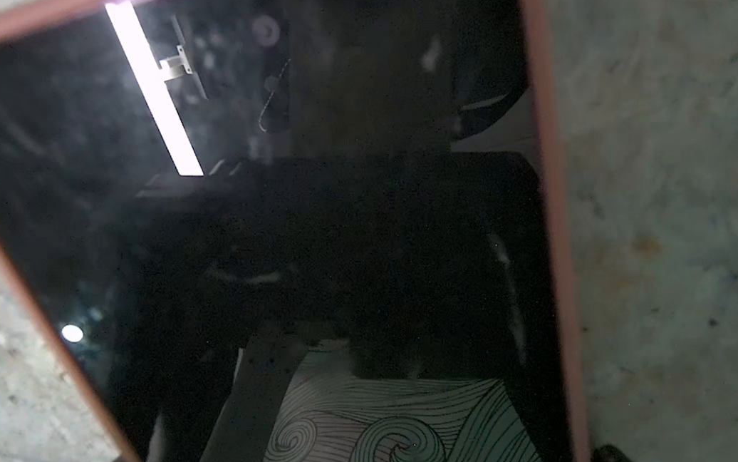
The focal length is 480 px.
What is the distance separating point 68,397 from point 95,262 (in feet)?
0.11

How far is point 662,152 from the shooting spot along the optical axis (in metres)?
0.07

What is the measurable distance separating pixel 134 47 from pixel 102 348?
0.05 metres

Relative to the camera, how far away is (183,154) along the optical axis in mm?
65

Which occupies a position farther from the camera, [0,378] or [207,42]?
[0,378]

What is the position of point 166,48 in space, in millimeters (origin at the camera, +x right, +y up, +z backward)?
(-26, 22, -60)

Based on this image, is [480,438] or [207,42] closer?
[207,42]

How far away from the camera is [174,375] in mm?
81

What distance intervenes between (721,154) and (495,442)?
0.186 ft

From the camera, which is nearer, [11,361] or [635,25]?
[635,25]

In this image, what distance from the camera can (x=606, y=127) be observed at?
6.9 centimetres

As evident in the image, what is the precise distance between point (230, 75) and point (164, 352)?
1.73 inches

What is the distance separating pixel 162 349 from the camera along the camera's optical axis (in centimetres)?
7.9

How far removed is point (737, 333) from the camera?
8.6 cm

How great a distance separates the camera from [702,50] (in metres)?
0.06

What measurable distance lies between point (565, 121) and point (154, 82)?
56 millimetres

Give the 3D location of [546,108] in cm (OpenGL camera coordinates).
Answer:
(2.4, 1.6, -6.6)

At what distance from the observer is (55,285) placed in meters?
0.07

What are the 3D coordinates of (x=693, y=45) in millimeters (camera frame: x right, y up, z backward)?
(44, 23, -64)

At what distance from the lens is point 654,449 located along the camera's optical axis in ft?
0.32

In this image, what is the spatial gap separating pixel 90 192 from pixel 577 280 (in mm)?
76
